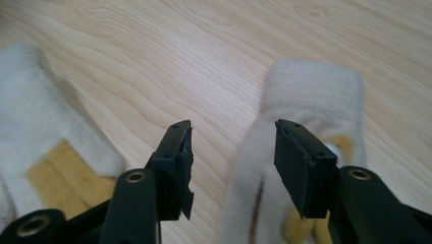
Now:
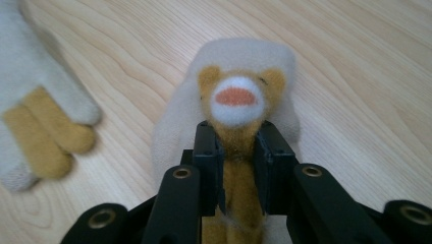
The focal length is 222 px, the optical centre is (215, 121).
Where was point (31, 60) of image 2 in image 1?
[53, 114]
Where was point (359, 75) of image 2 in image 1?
[380, 108]
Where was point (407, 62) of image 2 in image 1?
[426, 92]
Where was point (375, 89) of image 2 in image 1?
[398, 122]
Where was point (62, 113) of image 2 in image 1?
[86, 166]
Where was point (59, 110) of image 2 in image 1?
[83, 163]
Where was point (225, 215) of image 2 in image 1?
out of view
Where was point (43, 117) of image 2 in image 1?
[67, 172]
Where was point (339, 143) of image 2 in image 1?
hidden
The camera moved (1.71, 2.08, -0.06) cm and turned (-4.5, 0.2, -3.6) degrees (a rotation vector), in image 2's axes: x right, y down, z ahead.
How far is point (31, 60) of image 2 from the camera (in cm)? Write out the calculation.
Match in image 1: (53, 114)
Lens distortion: small
Without the rotation = (53, 114) rotated by (4.5, -0.2, 3.6) degrees = (52, 86)
Shift in y = 86 - 60 = 26 px
Pixels from centre = 86 - 121 = -35 px
Depth = (focal length * move down - pixels from centre * move ahead) / shift = (222 * 2.08 - (-35) * (-0.06)) / 26 = (461.76 - 2.1) / 26 = 459.66 / 26 = 17.7 cm
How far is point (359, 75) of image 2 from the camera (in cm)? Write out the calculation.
Match in image 1: (380, 108)
Lens distortion: small
Without the rotation = (380, 108) rotated by (4.5, -0.2, 3.6) degrees = (381, 101)
Shift in y = 101 - 75 = 26 px
Pixels from centre = 101 - 121 = -20 px
Depth = (focal length * move down - pixels from centre * move ahead) / shift = (222 * 2.08 - (-20) * (-0.06)) / 26 = (461.76 - 1.2) / 26 = 460.56 / 26 = 17.7 cm
